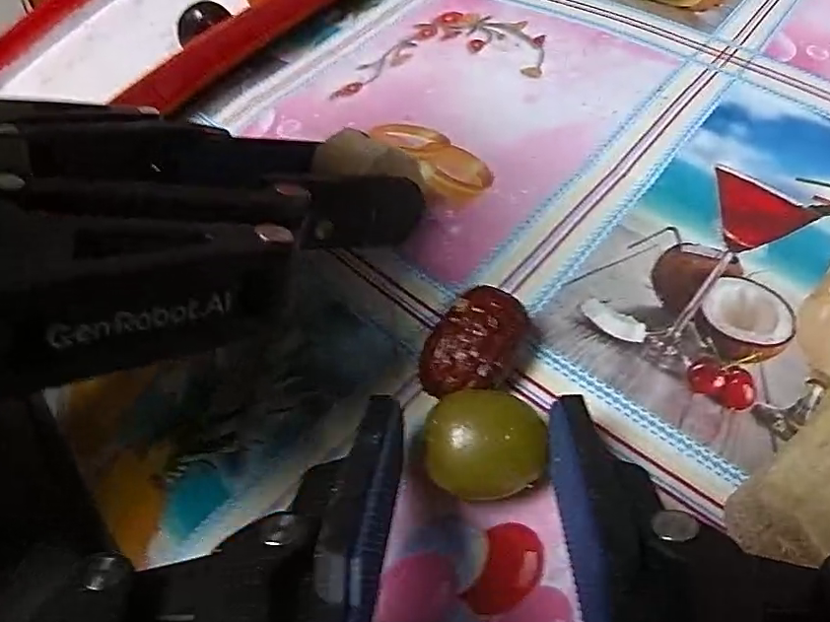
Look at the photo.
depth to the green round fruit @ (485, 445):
12 cm.
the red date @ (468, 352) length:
3 cm.
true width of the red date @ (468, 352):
2 cm.
